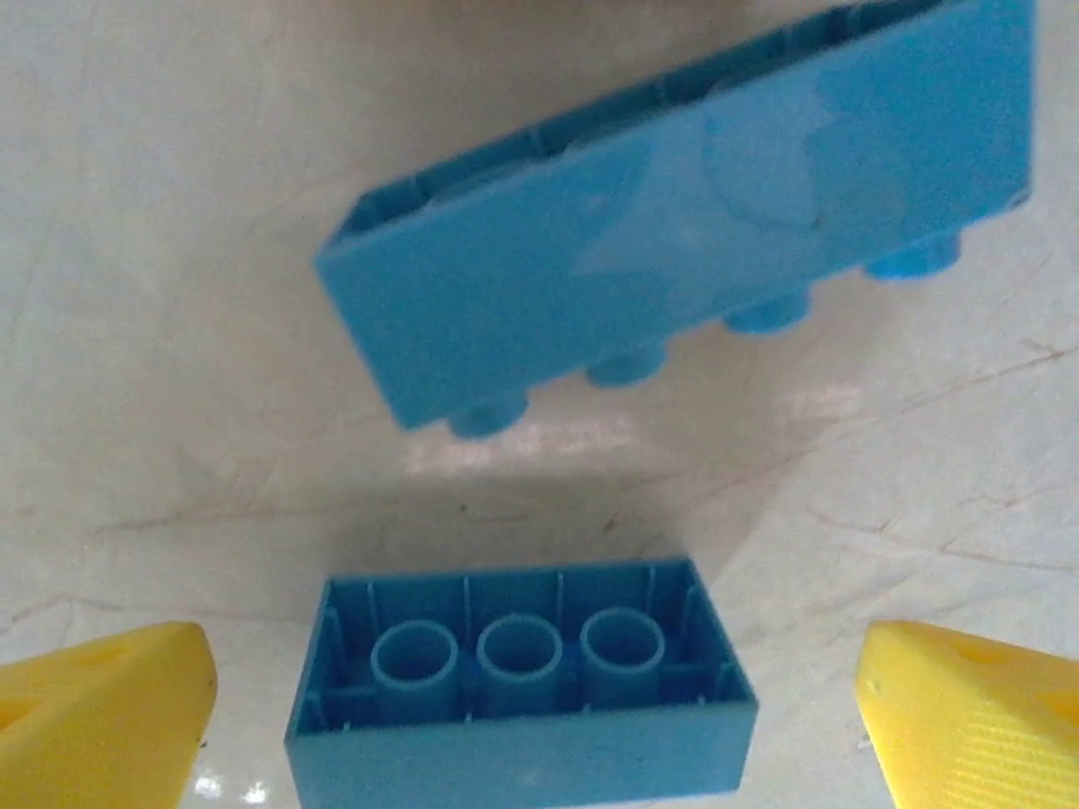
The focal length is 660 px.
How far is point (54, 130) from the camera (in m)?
0.077
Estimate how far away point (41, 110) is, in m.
0.076
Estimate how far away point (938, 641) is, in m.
0.081
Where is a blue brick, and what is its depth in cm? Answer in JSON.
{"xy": [675, 218], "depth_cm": 5.8}
